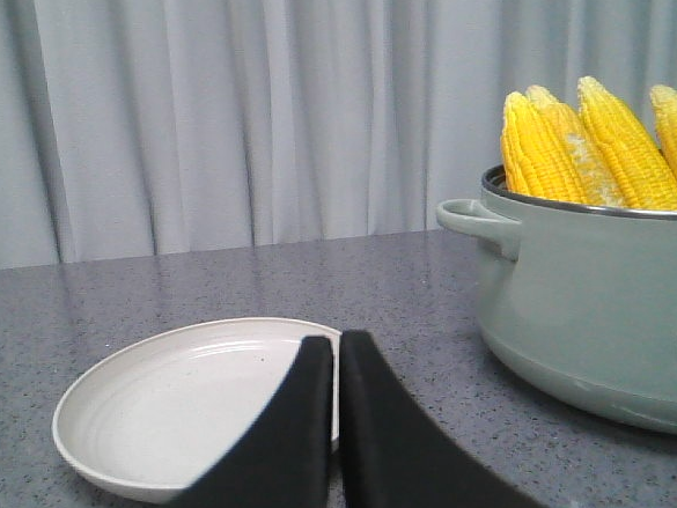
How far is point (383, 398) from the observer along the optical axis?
91 mm

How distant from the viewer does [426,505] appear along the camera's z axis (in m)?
0.064

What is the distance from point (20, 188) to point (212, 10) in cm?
32.5

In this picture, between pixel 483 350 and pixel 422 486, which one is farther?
pixel 483 350

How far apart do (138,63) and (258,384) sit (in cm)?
49.4

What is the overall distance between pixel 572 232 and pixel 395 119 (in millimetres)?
470

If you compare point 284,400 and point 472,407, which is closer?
point 284,400

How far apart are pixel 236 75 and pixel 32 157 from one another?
272 mm

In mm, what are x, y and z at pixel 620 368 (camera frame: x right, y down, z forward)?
(150, 61, 314)

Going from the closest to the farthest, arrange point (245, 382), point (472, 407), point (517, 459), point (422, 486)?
point (422, 486) → point (517, 459) → point (472, 407) → point (245, 382)

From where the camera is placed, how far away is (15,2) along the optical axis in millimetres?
675

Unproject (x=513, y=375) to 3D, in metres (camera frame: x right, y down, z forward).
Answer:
(0.123, 0.086, 0.414)

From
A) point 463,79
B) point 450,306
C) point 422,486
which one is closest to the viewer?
point 422,486

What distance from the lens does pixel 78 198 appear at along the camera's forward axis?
72.9cm

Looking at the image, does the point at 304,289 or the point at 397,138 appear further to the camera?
the point at 397,138

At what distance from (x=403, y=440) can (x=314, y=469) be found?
0.014 meters

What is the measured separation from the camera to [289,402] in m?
0.090

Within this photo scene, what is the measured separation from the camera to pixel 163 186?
755 mm

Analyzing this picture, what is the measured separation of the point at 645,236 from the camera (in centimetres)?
29.5

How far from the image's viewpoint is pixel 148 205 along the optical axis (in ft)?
2.492

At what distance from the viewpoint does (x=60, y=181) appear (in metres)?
0.735

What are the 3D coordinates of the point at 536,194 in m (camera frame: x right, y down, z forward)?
(0.133, -0.040, 0.389)

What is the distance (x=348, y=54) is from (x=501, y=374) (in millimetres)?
479
